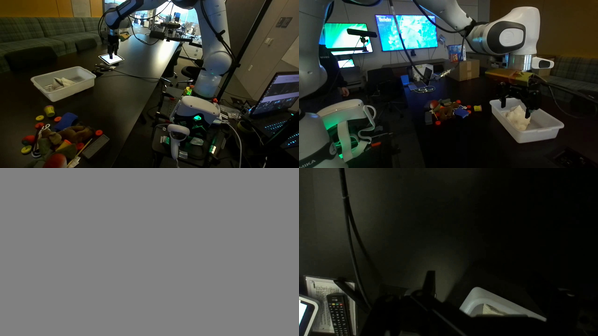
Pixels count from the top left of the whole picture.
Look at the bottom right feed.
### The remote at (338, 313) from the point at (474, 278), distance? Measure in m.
0.395 m

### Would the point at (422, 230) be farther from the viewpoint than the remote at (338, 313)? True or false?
false

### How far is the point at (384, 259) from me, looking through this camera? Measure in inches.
17.6 in

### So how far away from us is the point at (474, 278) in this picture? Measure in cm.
46.2 cm

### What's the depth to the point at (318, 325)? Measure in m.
0.521 m

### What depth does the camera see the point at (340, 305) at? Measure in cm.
47.6 cm

